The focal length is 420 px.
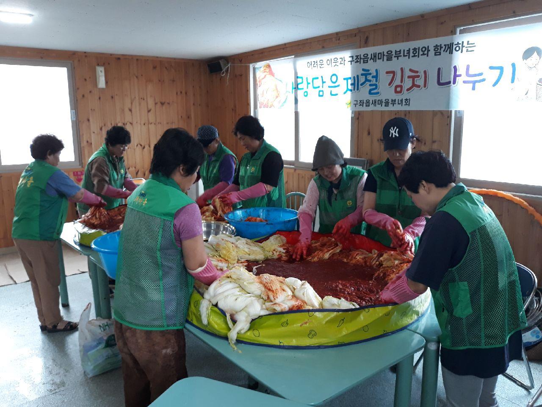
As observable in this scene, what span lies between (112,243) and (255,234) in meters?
0.80

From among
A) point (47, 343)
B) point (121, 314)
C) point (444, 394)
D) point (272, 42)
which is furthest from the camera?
point (272, 42)

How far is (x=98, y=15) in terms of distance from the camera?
11.9 ft

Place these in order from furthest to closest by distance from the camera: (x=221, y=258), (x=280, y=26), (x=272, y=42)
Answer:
1. (x=272, y=42)
2. (x=280, y=26)
3. (x=221, y=258)

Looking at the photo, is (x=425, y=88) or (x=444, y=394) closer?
(x=444, y=394)

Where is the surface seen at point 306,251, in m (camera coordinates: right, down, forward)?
(0.19, 0.25, 2.19)

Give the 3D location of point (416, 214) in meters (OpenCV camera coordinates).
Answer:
(0.80, 0.06, 2.29)

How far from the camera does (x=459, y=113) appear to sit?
3545mm

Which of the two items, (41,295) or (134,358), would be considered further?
(41,295)

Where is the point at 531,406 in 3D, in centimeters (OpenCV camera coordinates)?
(131, 102, 210)

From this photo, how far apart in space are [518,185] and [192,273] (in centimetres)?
281

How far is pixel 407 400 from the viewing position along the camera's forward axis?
1474 millimetres

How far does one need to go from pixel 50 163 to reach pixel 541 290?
337cm

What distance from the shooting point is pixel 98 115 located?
5688 millimetres

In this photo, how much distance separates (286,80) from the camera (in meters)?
5.27

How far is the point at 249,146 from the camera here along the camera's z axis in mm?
3115

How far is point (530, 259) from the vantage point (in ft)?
10.5

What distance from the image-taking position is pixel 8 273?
4.54 meters

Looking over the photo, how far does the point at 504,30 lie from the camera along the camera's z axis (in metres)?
3.11

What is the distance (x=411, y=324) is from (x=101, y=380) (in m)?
1.98

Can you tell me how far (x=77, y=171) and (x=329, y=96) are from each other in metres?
3.49

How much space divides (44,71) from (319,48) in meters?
3.52

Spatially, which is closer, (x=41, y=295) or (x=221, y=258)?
(x=221, y=258)
